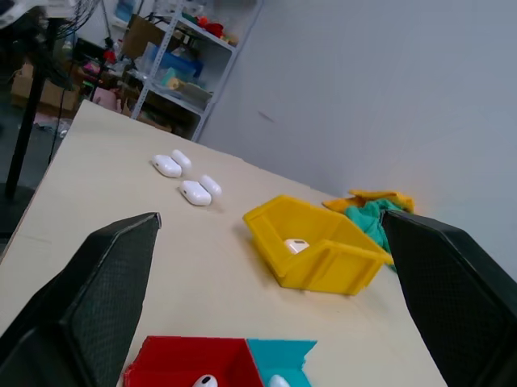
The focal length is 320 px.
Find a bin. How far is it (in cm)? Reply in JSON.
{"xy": [314, 247], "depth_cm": 38.2}
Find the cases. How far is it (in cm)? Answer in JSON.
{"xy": [196, 193], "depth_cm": 49.3}
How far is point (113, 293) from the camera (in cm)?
6.7
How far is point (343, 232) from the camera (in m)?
0.540
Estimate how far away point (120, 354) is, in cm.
7.0
